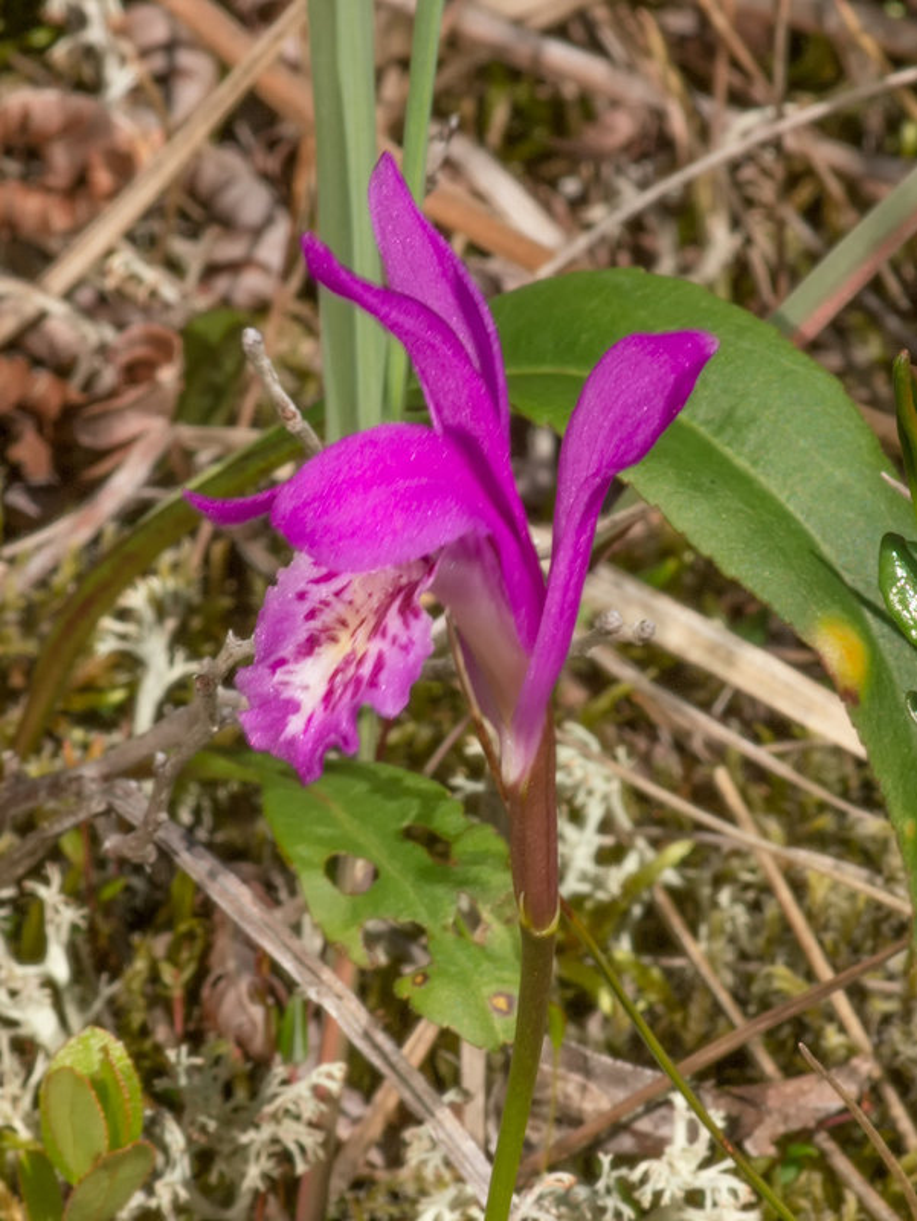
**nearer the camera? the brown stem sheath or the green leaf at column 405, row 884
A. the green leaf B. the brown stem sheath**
B.

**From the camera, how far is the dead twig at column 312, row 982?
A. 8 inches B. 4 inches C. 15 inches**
A.

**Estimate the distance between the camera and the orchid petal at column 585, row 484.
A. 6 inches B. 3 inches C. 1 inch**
A.

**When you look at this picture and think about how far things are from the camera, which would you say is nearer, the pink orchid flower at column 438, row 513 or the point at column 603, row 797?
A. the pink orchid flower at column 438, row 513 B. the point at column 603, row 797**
A.

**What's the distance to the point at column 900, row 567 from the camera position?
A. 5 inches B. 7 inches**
B.

